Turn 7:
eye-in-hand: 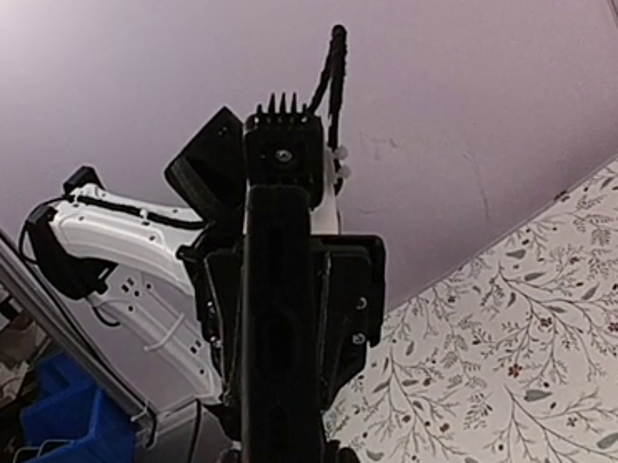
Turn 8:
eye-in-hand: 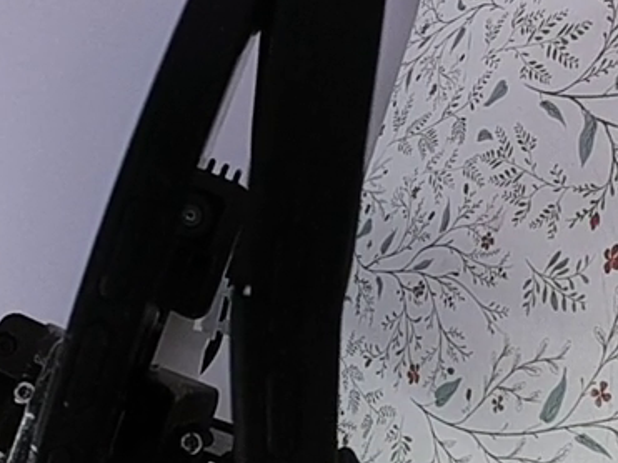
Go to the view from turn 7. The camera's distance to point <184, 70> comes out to 28.2 inches.
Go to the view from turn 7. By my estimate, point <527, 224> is 32.3 inches from the camera.
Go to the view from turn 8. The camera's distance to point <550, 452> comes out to 11.9 inches.
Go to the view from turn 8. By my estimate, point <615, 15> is 13.5 inches from the camera.
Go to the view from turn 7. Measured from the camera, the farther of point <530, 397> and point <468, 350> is point <468, 350>.
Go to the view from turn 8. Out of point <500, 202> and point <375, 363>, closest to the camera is point <500, 202>.
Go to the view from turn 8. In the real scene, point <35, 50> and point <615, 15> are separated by 23.6 inches, point to point.
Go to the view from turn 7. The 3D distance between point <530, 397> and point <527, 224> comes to 12.4 inches.
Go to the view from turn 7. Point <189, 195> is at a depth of 14.8 inches.
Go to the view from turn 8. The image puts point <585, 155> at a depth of 13.7 inches.
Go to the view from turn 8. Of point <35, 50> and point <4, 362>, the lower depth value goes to point <4, 362>.
